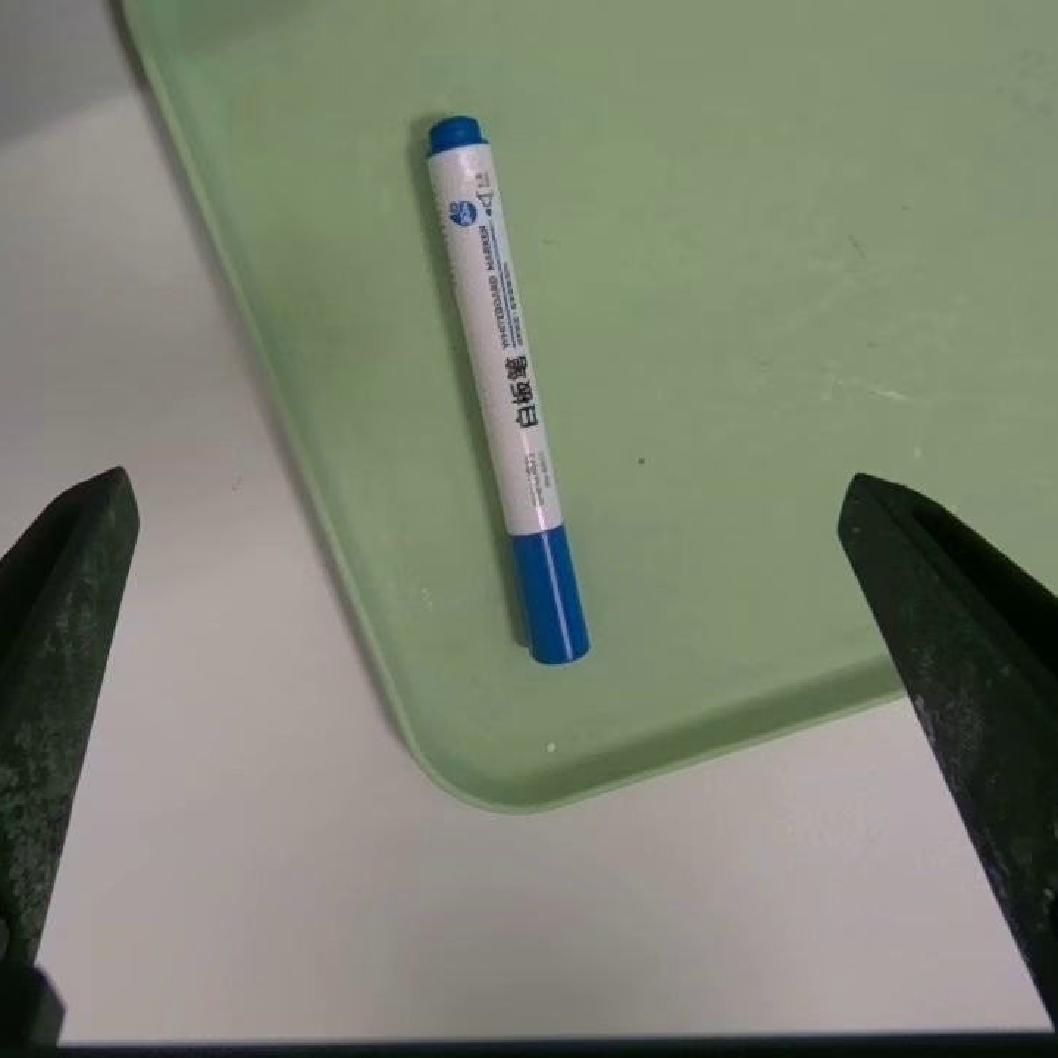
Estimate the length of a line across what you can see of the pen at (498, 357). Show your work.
Actual size ≈ 14.4 cm
Endpoints: (450, 118), (560, 663)
Apparent size = sqrt((560 - 450)^2 + (663 - 118)^2) = 556 px
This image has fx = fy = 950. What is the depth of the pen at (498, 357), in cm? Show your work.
Depth = focal length * actual size / apparent size = 950 * 14.4 / 556 = 24.6 cm
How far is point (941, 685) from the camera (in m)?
0.101
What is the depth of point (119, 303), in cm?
25.9
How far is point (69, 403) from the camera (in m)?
0.265
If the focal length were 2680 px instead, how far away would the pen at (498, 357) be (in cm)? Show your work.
Depth = focal length * actual size / apparent size = 2680 * 14.4 / 556 = 69.4 cm
